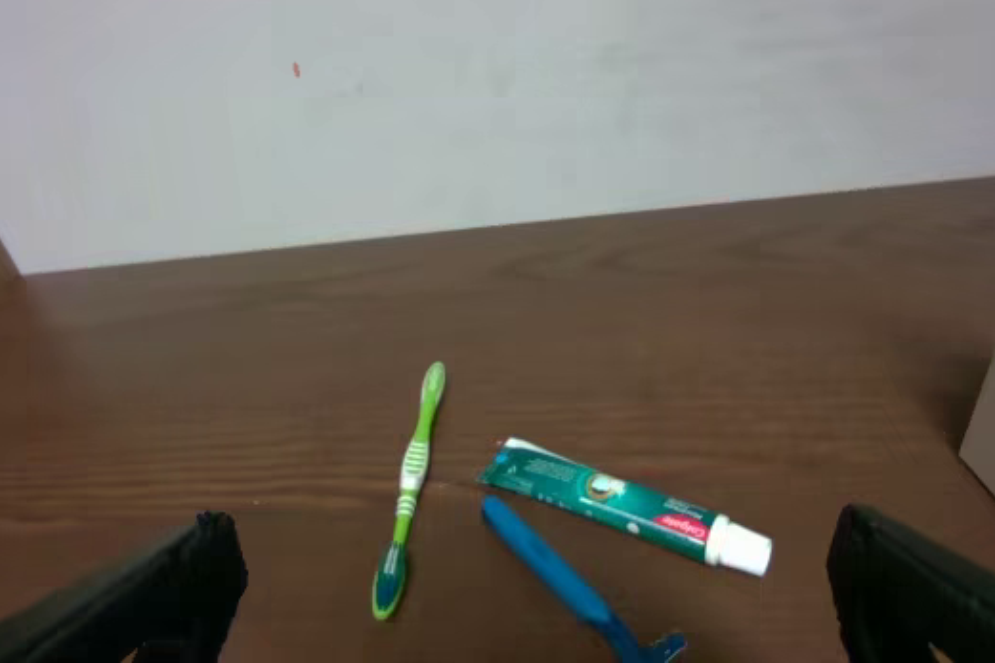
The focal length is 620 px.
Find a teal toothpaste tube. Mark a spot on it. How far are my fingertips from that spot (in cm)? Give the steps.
Where the fingertips would meet: pixel (513, 539), depth ≈ 9.5 cm
Teal toothpaste tube: pixel (529, 470), depth ≈ 31.5 cm
Ahead = object depth − fingertip depth = 31.5 − 9.5 = 22.0 cm
Right of the fingertips ≈ 0.6 cm
Down from the fingertips ≈ 4.3 cm
Total distance = √(ahead² + right² + down²) = √(22.0² + 0.6² + 4.3²) = 22.4 cm
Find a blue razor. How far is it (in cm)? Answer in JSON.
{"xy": [522, 539], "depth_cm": 27.8}
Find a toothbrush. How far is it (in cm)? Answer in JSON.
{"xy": [390, 574], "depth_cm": 27.4}
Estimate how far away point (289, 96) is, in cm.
54.2
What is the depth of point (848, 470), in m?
0.307
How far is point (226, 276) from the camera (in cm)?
58.7
